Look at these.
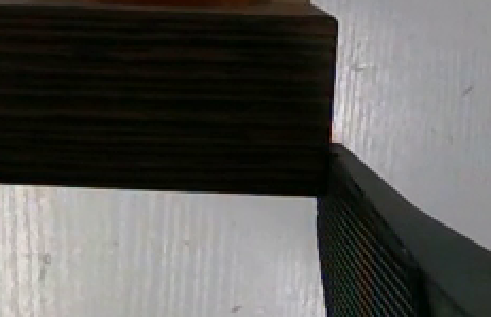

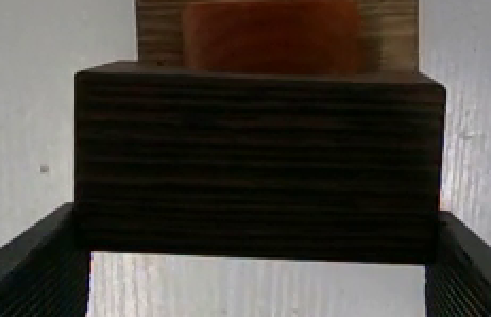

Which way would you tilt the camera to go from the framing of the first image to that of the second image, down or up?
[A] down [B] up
[B]
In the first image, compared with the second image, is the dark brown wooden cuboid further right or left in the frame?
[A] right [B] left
[B]
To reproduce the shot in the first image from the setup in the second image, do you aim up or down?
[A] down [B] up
[A]
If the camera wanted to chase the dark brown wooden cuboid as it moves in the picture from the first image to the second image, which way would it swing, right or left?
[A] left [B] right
[B]
